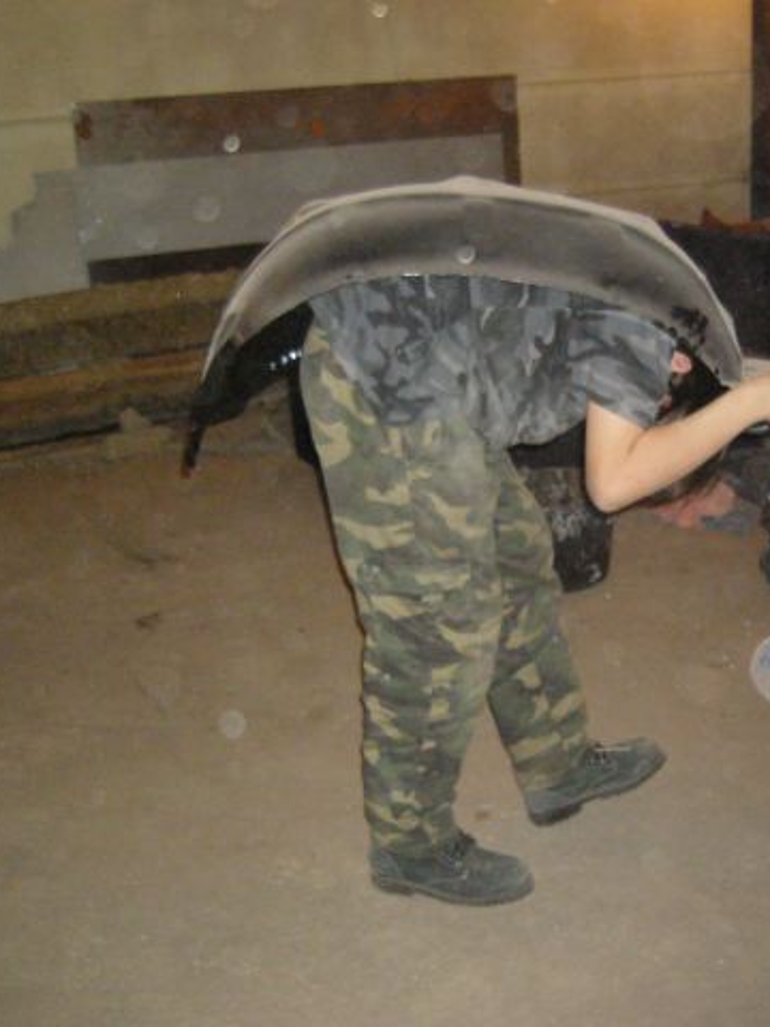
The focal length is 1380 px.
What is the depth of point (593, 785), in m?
2.630
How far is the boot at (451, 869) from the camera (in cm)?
245.0
